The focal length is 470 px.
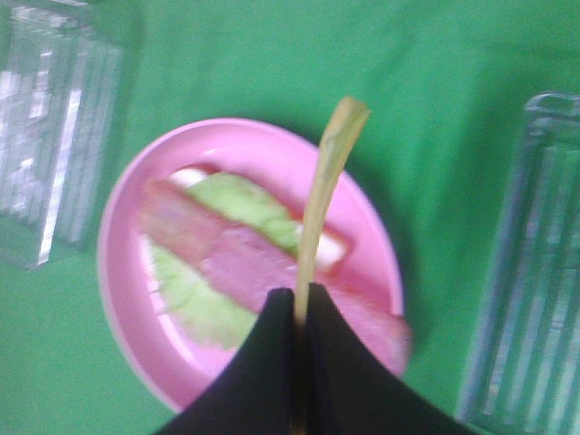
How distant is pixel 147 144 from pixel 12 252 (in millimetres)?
166

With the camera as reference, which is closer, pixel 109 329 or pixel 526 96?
pixel 526 96

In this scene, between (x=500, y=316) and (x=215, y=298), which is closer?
(x=500, y=316)

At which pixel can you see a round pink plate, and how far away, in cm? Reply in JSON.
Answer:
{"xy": [113, 261], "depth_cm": 33.9}

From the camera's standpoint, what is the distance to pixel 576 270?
267 millimetres

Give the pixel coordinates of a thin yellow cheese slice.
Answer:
(327, 177)

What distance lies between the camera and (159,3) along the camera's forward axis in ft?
1.13

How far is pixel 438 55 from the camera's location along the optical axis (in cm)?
28.4

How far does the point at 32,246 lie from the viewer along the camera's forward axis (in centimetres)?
40.1

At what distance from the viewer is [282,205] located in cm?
29.3

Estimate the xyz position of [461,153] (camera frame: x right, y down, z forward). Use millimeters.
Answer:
(102, -38, 283)

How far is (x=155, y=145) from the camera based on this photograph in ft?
1.02

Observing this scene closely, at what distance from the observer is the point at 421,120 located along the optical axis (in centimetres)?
28.9

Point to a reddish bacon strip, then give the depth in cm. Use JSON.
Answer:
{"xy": [242, 261], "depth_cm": 29.7}

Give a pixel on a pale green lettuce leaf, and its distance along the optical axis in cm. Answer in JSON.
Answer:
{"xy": [242, 199], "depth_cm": 30.1}

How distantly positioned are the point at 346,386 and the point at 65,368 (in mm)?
396

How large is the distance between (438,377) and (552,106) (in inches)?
6.66

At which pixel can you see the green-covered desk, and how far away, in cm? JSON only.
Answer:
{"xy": [269, 53], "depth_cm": 31.9}

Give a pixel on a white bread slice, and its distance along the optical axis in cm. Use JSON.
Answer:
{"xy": [186, 179], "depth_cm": 31.6}

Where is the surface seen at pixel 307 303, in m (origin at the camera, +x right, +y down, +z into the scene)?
(0.004, 0.019, 0.107)

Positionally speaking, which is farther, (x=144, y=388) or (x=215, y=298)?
(x=144, y=388)

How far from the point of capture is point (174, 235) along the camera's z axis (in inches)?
12.46

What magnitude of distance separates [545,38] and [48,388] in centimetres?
45.1
